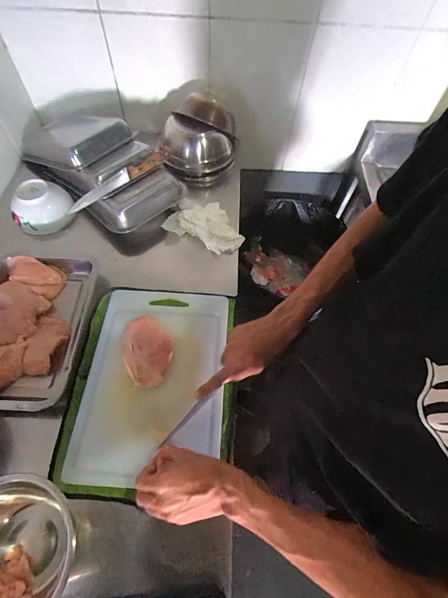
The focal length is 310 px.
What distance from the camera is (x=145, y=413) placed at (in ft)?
1.660

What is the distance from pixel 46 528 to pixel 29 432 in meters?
0.159

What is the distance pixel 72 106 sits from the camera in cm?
88.4

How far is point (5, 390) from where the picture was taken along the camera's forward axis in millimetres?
535

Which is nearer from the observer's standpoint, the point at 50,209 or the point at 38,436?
the point at 38,436

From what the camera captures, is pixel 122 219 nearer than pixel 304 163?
Yes

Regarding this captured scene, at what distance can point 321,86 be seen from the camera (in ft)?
2.673

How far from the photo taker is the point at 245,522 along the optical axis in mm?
371

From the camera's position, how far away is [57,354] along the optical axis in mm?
567

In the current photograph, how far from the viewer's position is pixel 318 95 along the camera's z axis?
834 millimetres

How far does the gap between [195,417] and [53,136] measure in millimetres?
954

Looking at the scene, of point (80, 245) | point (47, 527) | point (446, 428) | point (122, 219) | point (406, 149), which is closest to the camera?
point (446, 428)

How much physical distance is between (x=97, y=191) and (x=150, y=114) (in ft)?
1.367

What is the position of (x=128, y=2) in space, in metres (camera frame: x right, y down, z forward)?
(-0.217, -0.670, 0.691)

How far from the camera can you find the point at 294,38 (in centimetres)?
96.9

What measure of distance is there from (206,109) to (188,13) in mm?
217

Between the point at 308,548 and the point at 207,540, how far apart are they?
0.661 ft

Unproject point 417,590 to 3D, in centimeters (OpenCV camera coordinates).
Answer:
(16.1, 24.3, 25.4)

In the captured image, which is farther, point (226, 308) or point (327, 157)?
point (327, 157)

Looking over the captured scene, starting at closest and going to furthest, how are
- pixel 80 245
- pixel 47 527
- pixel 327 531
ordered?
pixel 327 531 < pixel 47 527 < pixel 80 245

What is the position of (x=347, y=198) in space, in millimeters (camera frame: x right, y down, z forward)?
(460, -377, 1140)

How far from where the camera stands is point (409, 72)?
79.9 cm

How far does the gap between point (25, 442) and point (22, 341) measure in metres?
0.177
